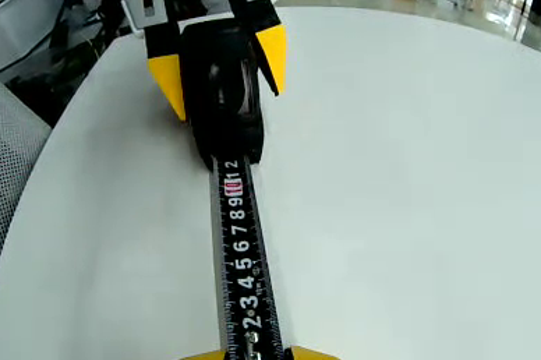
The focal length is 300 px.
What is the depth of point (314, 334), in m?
0.128
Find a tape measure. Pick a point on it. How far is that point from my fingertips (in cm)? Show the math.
Where the fingertips would meet: pixel (266, 338), depth ≈ 12.5 cm
Tape measure: pixel (250, 313), depth ≈ 12.5 cm
Ahead = object depth − fingertip depth = 12.5 − 12.5 = 0.0 cm
Right of the fingertips ≈ -0.7 cm
Down from the fingertips ≈ -1.3 cm
Straight-line distance = √(ahead² + right² + down²) = √(0.0² + (-0.7)² + (-1.3)²) = 1.5 cm
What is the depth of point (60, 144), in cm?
22.9
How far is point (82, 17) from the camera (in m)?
0.935
